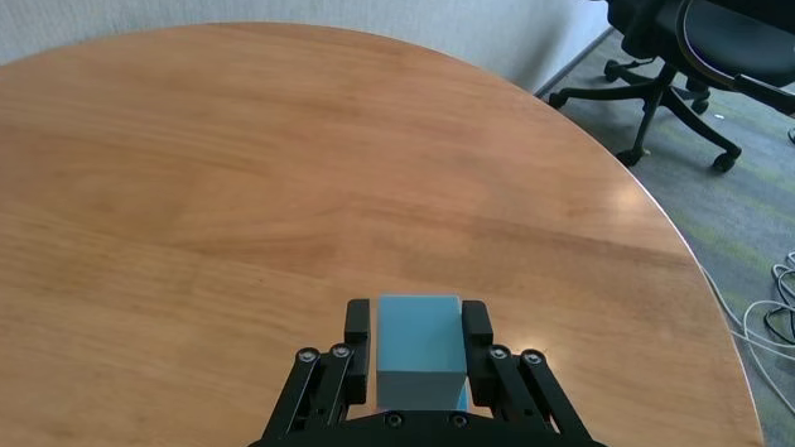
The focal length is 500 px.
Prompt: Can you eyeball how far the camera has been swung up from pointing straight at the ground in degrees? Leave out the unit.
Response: 42

